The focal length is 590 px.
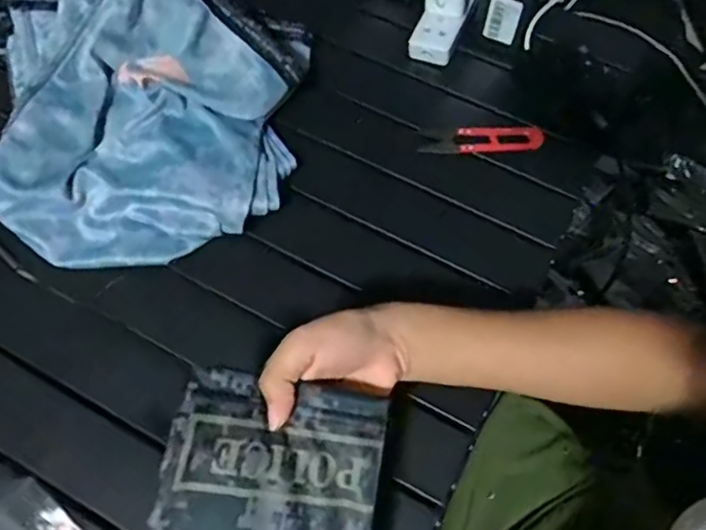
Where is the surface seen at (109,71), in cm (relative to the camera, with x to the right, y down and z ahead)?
(-21.3, -16.9, 52.4)

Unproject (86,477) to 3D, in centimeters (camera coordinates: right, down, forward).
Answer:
(-18.8, 14.9, 43.1)

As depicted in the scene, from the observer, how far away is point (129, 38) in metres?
0.521

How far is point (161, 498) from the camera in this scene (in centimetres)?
31.9

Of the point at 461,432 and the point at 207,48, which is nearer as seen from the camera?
the point at 461,432

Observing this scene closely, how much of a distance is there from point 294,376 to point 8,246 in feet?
1.027

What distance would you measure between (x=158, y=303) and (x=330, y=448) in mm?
210

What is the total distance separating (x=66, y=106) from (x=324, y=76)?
0.229 meters

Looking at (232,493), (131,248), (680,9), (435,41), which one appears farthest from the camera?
(680,9)

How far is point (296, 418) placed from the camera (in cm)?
35.0

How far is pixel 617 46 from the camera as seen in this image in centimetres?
100.3

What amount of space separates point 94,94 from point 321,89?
20.2 centimetres

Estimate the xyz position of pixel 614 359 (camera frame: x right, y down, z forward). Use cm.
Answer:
(16.8, 6.1, 37.8)

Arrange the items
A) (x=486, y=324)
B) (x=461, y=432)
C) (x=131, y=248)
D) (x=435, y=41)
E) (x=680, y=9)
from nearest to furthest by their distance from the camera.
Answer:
(x=486, y=324) → (x=461, y=432) → (x=131, y=248) → (x=435, y=41) → (x=680, y=9)

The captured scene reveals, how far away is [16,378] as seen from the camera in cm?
46.4

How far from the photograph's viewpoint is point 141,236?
1.613 feet

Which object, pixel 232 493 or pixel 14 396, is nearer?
pixel 232 493

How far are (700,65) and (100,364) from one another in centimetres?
113.3

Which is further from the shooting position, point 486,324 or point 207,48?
point 207,48

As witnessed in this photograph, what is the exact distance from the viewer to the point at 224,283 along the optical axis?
1.639 feet

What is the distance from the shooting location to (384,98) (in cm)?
57.6

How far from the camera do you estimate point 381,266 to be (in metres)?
0.500

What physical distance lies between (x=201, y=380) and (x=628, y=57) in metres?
0.962
